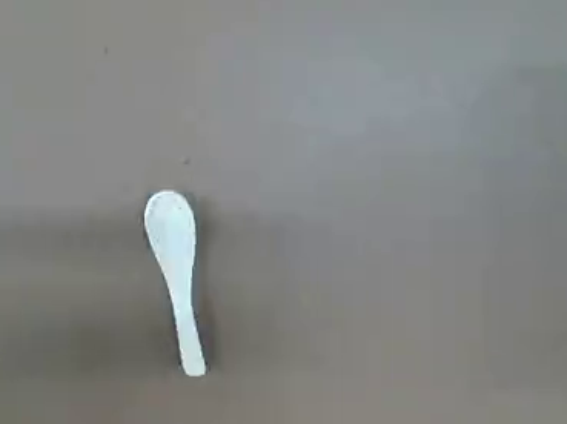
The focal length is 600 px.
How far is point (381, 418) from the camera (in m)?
0.47
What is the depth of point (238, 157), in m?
0.44
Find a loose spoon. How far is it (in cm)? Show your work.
Location: (174, 274)
Opposite edges: (161, 191), (205, 352)
Size in the image = √((205 − 161)² + (352 − 191)²) = 167 px
Real size ≈ 13.0 cm
Distance from the camera = focal length × real size ÷ size in the image = 600 × 13.0 ÷ 167 = 46.7 cm
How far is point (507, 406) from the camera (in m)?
0.47
